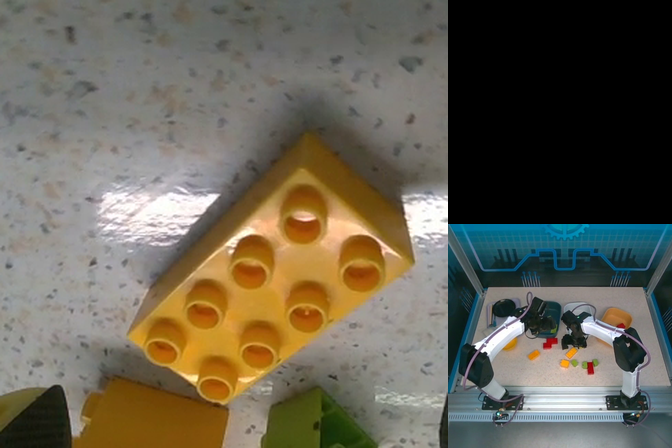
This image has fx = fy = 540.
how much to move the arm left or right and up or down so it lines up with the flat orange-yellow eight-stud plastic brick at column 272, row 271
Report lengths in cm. 0.4 cm to the right and 1.2 cm up, then it's aligned.
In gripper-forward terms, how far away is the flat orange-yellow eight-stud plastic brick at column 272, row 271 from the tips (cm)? 2.7 cm more.
